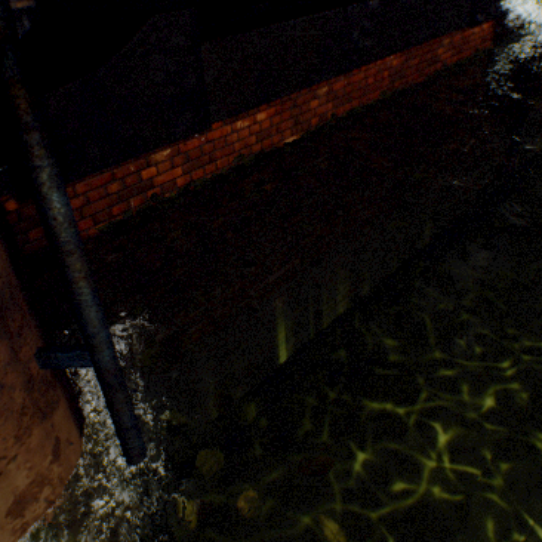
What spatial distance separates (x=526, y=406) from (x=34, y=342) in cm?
712

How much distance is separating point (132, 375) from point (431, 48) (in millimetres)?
5815

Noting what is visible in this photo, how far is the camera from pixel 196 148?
4196mm

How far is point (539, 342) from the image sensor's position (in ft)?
26.0

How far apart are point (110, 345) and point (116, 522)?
0.71 metres

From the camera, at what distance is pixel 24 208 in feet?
11.2

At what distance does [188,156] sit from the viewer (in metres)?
4.16

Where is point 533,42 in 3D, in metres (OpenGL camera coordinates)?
(5.07, 4.53, -9.57)

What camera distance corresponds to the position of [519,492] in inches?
241

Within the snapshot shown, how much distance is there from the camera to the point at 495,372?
24.4 ft

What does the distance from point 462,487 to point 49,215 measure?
6.15 m

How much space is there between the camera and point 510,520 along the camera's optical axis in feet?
19.3

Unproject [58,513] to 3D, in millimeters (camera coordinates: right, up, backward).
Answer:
(-862, -962, -1894)

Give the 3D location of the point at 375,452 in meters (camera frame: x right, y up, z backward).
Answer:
(1.25, -2.24, -6.32)

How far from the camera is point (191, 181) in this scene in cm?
430

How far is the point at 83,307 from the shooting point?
1.51 metres
